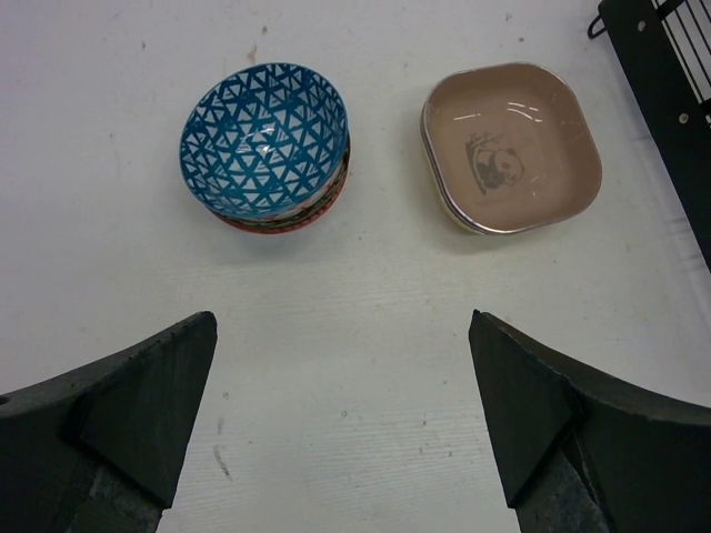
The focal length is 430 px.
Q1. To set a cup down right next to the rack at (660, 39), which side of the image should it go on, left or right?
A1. Right

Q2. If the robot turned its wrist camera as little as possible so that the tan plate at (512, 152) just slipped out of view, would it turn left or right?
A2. Left

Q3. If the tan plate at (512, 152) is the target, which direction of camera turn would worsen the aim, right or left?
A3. Left

